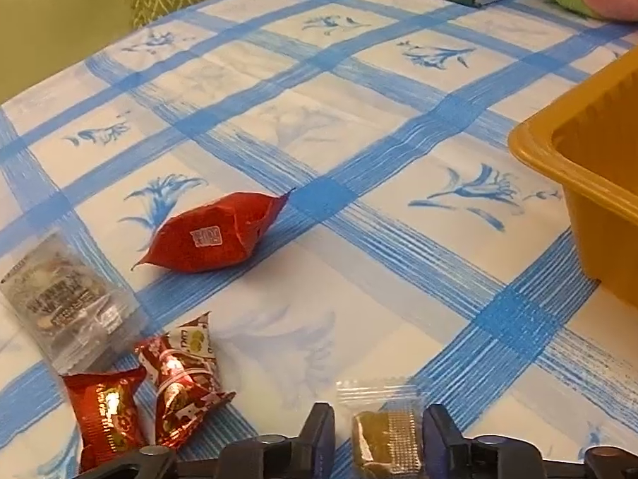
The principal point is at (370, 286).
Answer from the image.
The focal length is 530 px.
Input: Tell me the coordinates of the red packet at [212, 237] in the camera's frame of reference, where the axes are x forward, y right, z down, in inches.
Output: (8.4, -2.7, -0.9)
